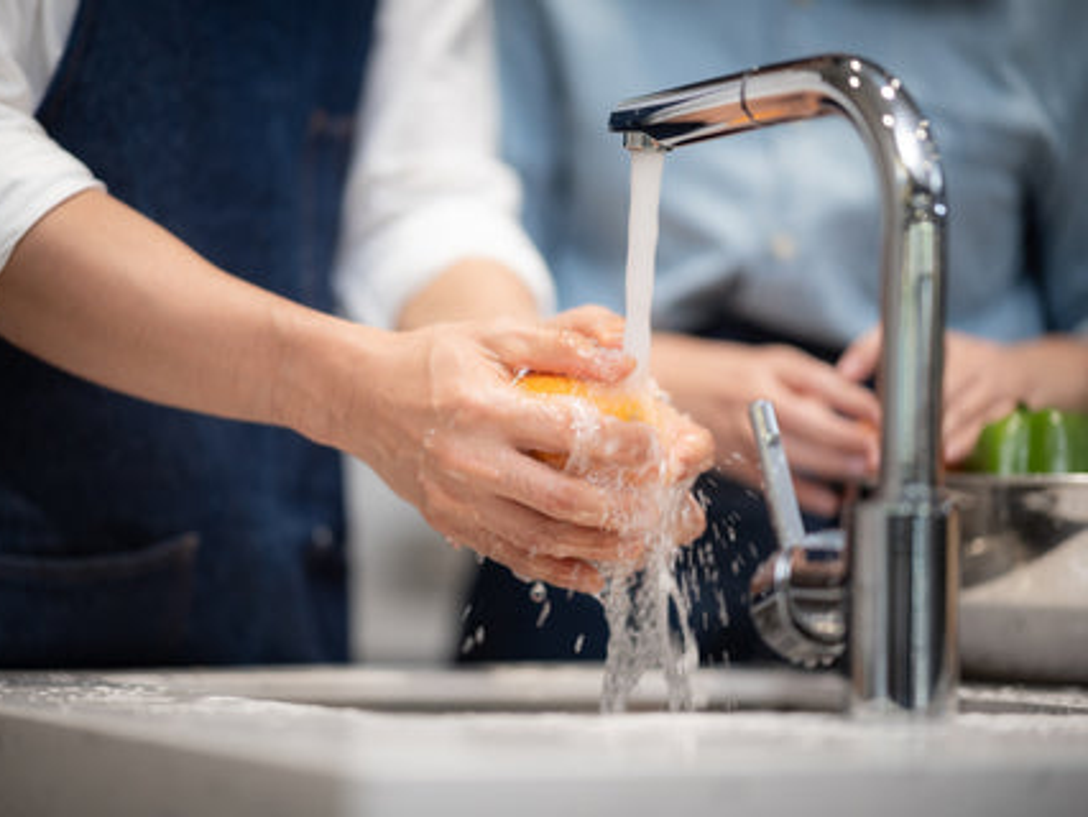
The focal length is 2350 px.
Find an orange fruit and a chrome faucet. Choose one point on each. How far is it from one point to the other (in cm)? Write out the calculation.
Orange fruit: at (596, 397), depth ≈ 115.4 cm
Chrome faucet: at (913, 315), depth ≈ 103.1 cm
Difference in the image plane ≈ 13.7 cm
Depth difference = 115.4 - 103.1 = 12.3 cm
Distance = √(difference in the image plane² + depth difference²) = √(13.7² + 12.3²) = 18.4 cm
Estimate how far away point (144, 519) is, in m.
1.468
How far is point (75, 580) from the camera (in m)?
1.432
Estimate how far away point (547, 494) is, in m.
1.131
